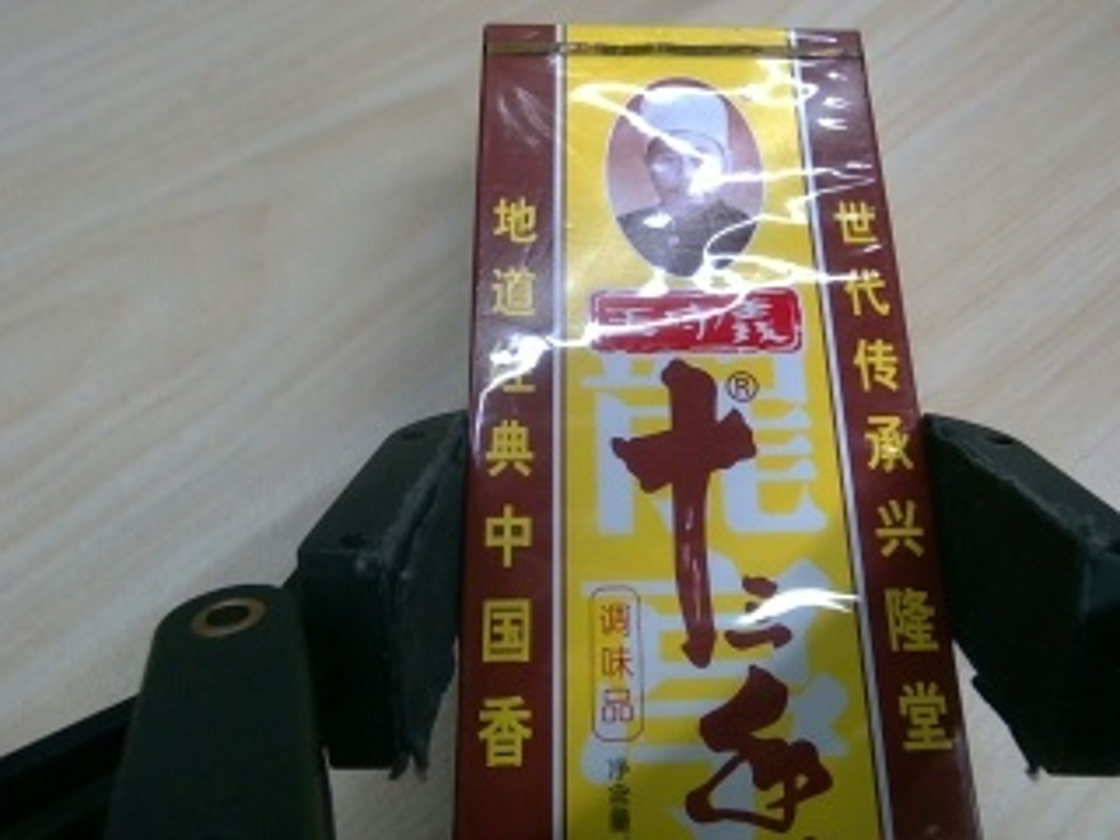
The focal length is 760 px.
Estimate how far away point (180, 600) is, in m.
0.120
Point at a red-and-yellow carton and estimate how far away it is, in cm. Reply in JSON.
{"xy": [708, 694], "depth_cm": 7.7}
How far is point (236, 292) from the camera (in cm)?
14.0
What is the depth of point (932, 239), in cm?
15.4
